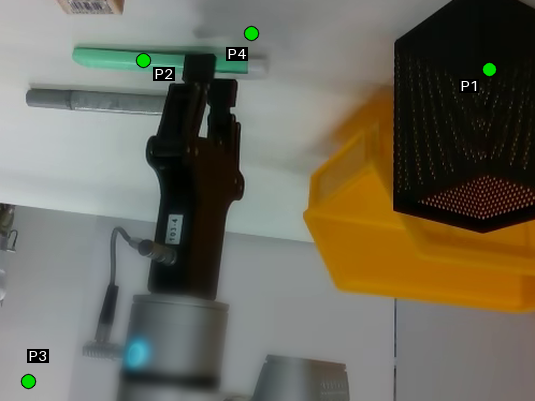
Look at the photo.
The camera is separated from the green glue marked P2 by 17 inches.
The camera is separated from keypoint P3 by 95 inches.
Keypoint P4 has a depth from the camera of 16 inches.
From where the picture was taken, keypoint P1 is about 13 inches away.
